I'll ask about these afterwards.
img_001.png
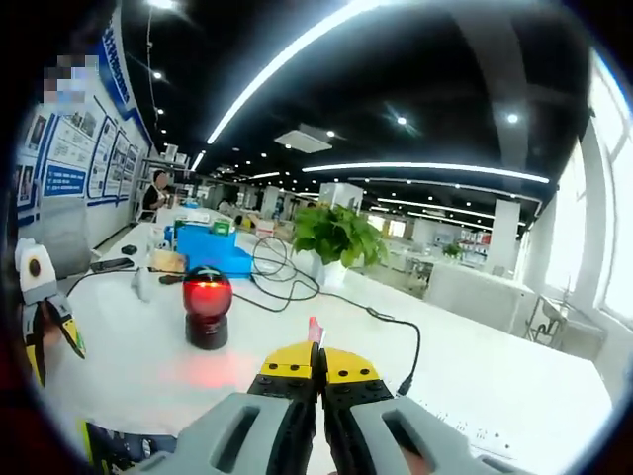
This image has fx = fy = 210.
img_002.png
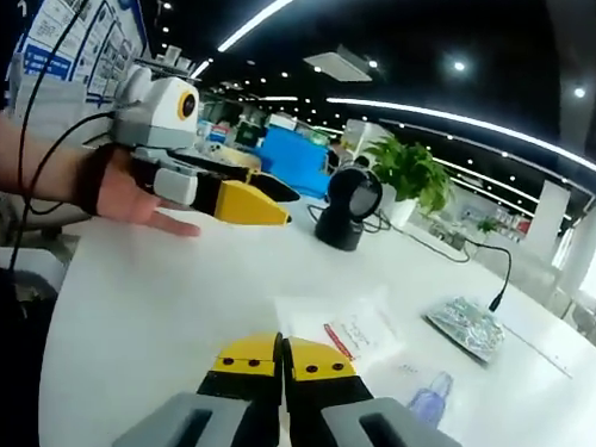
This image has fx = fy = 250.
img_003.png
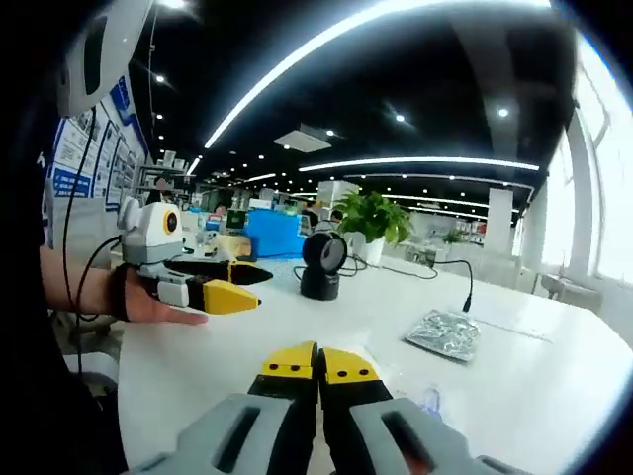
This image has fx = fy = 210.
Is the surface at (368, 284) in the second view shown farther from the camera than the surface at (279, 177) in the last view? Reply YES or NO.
NO
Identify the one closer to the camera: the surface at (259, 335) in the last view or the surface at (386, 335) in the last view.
the surface at (259, 335) in the last view
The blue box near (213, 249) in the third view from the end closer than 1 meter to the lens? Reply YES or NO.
YES
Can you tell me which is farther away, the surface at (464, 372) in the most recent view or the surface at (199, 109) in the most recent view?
the surface at (199, 109) in the most recent view
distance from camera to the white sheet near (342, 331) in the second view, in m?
0.19 meters
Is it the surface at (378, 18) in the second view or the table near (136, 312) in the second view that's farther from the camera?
the surface at (378, 18) in the second view
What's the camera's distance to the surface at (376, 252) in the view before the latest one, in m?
0.47 meters
